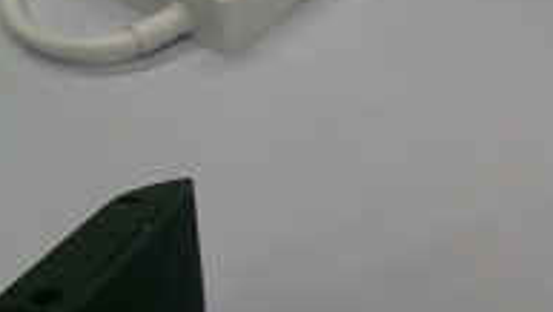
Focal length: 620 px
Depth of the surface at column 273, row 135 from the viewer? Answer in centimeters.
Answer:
21.1
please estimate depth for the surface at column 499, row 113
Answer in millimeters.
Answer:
217
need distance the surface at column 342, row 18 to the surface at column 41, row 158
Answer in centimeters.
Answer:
12.0
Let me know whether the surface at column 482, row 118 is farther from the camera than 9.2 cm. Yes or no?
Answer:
Yes.
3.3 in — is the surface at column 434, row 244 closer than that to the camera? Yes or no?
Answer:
No.
